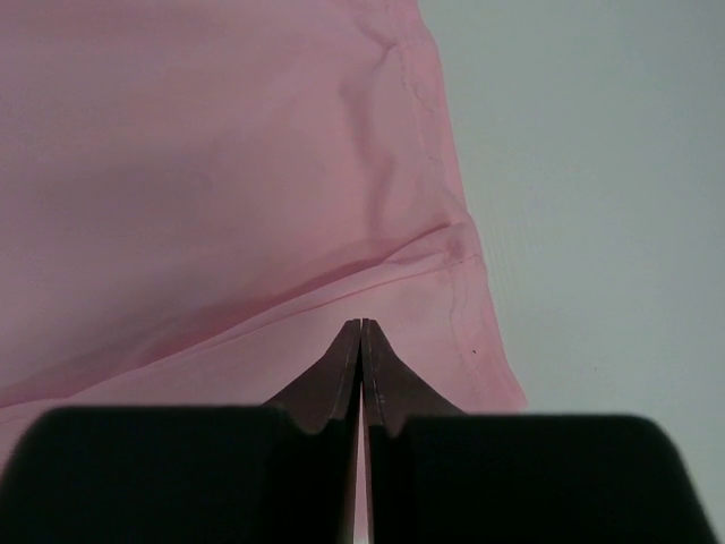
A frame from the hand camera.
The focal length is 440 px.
**Question:** Work out how far point [223, 512] is from the camera's viewpoint. (Unit: mm)
**Answer:** Approx. 28 mm.

**Question:** How far away from the viewer does point [576, 283] sit? (Unit: mm)
**Answer:** Approx. 257 mm.

**Question:** Length of the straight line joining point [269, 300] and point [664, 382]? (Unit: mm)
**Answer:** Approx. 256 mm.

**Question:** What's the distance from my viewpoint to point [664, 382]? (Unit: mm)
**Answer:** Approx. 281 mm.

**Question:** Please determine whether point [292, 377] is closer to the camera than point [602, 17]. Write 1 for yes and 0 for no.
**Answer:** 1

**Question:** Please tell me whether point [269, 300] or point [574, 209] is farther from the camera.
**Answer:** Point [574, 209].

